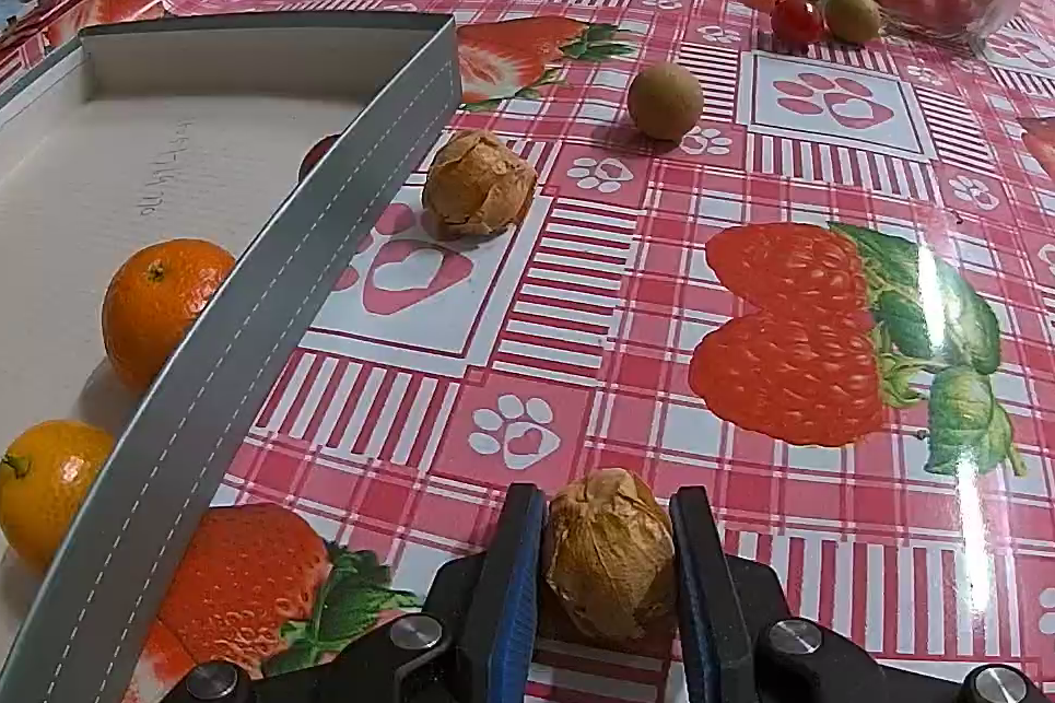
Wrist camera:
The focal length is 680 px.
If I put my fingers on the right side of the cherry tomato at pixel column 799, row 23, from the camera's view, are they between the cherry tomato at pixel column 799, row 23 and the walnut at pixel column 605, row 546? no
If this photo were printed on thin paper and held up to a light, would the walnut look to the left or right of the cherry tomato at pixel column 799, row 23 when seen from the back? right
If the picture were mirrored top-to-bottom, would the walnut then sit nearer the bottom edge than the cherry tomato at pixel column 799, row 23? no
Would a student be correct in claiming the camera is closer to the round brown fruit at pixel column 666, row 102 than to the walnut? no
